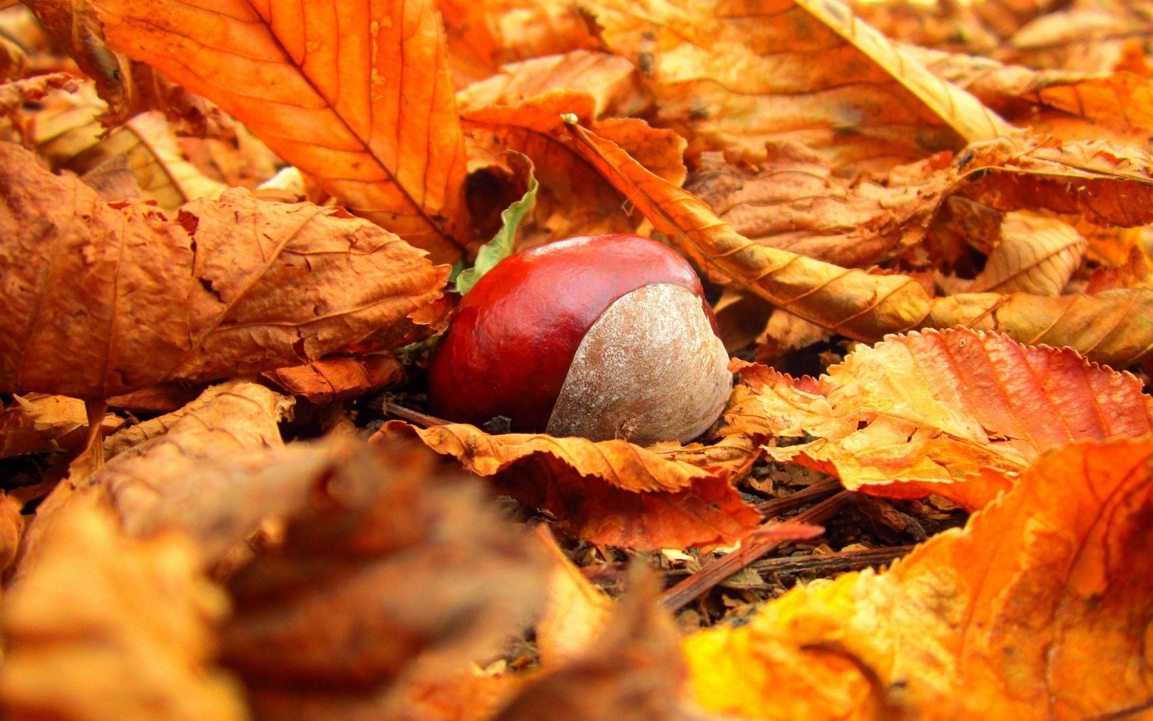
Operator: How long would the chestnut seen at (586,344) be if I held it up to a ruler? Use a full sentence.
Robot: The real-world length of the chestnut seen at (586,344) comes to approximately 0.03 metres.
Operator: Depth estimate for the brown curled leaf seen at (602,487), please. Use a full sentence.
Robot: The distance between the camera and the brown curled leaf seen at (602,487) comes out to 0.13 metres.
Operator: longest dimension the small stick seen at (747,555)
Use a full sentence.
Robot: Judging from the image, the small stick seen at (747,555) is about 0.02 metres long.
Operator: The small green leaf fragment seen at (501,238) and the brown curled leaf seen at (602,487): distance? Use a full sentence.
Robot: The segment joining the small green leaf fragment seen at (501,238) and the brown curled leaf seen at (602,487) has a length of 0.05 metres.
